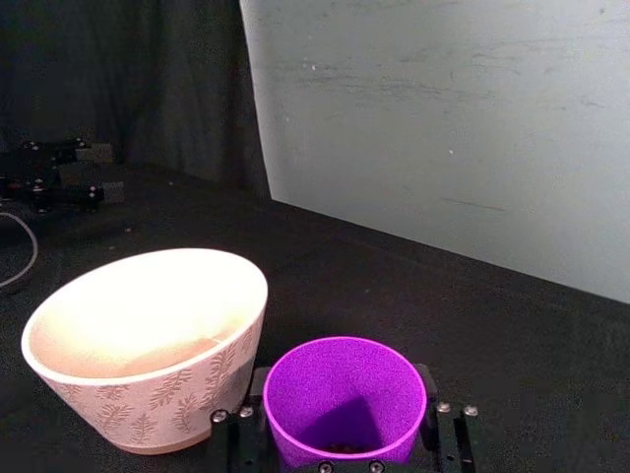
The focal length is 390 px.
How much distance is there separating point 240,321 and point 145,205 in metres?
0.411

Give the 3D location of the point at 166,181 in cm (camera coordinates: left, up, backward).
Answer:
(27.1, 10.2, -71.0)

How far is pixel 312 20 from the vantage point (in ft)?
2.570

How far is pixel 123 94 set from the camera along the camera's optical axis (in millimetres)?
806

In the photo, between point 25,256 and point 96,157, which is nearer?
point 96,157

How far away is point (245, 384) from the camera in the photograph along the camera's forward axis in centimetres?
23.4

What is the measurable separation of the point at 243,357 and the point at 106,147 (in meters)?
0.317

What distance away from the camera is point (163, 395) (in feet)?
0.593

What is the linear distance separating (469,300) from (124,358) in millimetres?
286

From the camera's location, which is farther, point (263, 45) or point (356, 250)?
point (263, 45)

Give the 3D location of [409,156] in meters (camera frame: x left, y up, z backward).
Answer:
(-0.184, 0.157, -0.753)

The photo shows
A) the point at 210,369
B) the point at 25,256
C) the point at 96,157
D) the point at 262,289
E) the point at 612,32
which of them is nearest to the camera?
the point at 210,369

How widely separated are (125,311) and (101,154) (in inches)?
8.79

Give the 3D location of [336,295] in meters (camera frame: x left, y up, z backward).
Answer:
(-0.021, -0.055, -0.369)

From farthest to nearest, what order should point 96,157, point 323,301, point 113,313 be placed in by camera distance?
point 96,157 > point 323,301 > point 113,313

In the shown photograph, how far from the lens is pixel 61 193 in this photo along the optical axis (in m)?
0.343

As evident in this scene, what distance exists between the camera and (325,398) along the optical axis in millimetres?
163

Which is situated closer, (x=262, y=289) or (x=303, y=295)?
(x=262, y=289)

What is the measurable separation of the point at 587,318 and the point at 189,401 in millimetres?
317

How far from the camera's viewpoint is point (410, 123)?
0.726 metres

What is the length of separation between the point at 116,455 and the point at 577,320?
352 millimetres

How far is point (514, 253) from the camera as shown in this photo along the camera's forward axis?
68.8cm

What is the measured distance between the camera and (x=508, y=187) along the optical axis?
2.147 feet
